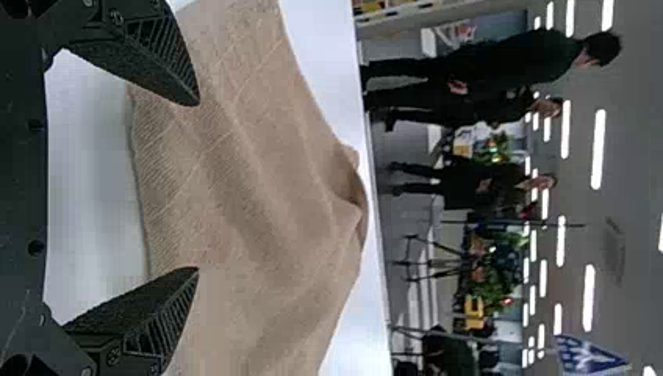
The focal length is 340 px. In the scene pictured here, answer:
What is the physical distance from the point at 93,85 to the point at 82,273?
0.100m

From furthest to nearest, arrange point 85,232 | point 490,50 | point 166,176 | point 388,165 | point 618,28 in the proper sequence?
1. point 618,28
2. point 388,165
3. point 490,50
4. point 166,176
5. point 85,232

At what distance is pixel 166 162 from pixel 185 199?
29 mm

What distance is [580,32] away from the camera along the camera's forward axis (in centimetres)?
633.0

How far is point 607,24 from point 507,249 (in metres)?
3.808

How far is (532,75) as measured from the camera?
2146mm

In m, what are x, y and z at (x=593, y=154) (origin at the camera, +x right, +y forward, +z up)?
(4.456, 5.707, 0.549)

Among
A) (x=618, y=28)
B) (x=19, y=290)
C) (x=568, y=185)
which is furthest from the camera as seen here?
(x=568, y=185)

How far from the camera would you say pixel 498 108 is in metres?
3.056

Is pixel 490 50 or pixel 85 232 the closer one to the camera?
pixel 85 232

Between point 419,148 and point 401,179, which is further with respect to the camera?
point 419,148

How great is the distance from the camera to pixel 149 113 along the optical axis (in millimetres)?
214

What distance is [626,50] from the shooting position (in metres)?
4.402

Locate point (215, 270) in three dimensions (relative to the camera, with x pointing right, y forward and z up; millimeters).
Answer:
(-90, 261, -65)

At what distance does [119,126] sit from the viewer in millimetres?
195

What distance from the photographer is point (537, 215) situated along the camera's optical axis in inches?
243.07

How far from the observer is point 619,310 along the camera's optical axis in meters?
4.720

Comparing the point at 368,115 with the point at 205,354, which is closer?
the point at 205,354

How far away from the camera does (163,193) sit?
0.720 feet

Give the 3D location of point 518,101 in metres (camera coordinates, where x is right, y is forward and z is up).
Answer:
(1.647, 2.968, 0.754)

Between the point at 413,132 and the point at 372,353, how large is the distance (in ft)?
15.626

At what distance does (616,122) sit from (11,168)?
629.3cm

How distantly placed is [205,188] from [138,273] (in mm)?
76
